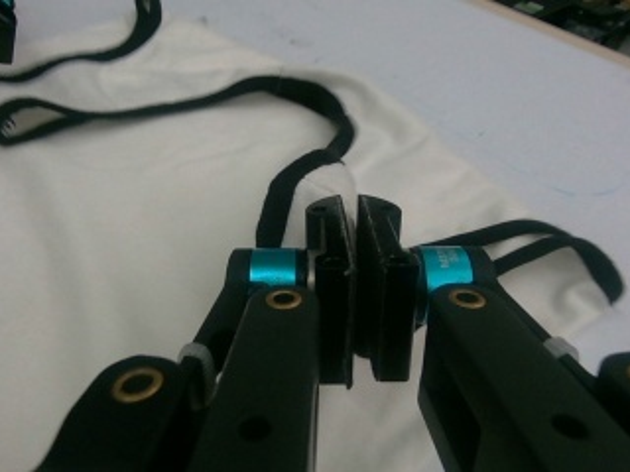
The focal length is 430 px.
Which one is more in the foreground, the point at (581, 150) or the point at (128, 349)? Answer in JSON.
Answer: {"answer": "point at (128, 349)"}
Based on this photo, what's the distance between the point at (373, 103) and the point at (422, 201)? (in m) Answer in JSON.
Answer: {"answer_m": 0.091}
Let me know the depth of the point at (373, 103). (in m) Answer in JSON.
Answer: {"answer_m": 0.269}
